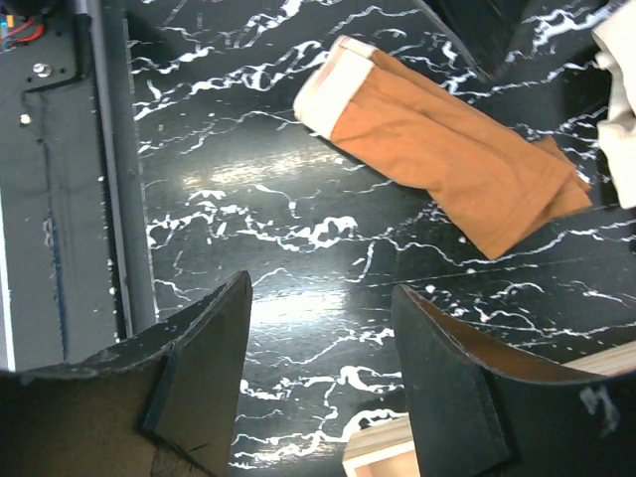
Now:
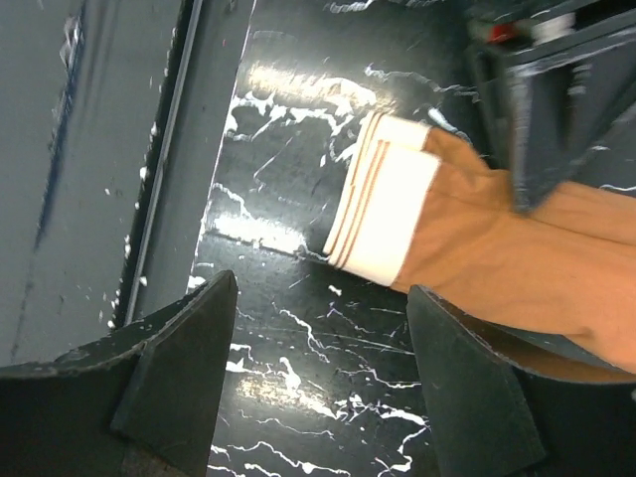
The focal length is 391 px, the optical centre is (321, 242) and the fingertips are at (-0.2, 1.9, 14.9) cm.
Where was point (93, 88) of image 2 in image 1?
[69, 254]
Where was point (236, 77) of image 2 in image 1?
[143, 214]
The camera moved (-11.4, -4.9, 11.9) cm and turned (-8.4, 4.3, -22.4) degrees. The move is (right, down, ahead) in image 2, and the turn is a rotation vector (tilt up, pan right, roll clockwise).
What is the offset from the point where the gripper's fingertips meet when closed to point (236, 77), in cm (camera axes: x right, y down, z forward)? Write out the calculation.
Match in image 1: (143, 214)
Lens distortion: small
Corrected for the turn = (143, 214) rotated by (8.4, -4.3, 22.4) degrees = (138, 77)
Disparity in x = 138 - 236 = -98 px
Pixels from centre = 138 - 321 = -183 px
Depth = (focal length * move right - pixels from centre * move ahead) / disparity = (391 * (-11.4) - (-183) * 11.9) / (-98) = (-4457.4 - (-2177.7)) / (-98) = -2279.7 / (-98) = 23.3 cm
Right of the camera: about -5.2 cm
Down from the camera: about -10.0 cm
Offset = (right, down, depth) - fingertips = (-5.2, -10.0, 23.3) - (-0.2, 1.9, 14.9) = (-5.0, -11.9, 8.4) cm
If I closed now, would that point be between the fingertips? no
